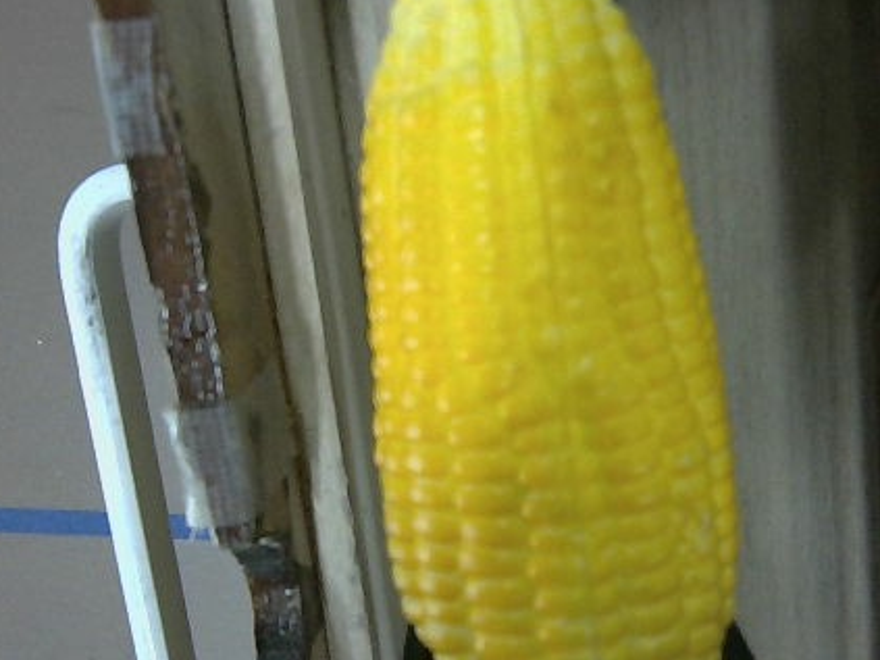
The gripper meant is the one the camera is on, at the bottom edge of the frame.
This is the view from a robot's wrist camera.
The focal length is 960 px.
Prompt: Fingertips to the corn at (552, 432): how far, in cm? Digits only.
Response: 6.1

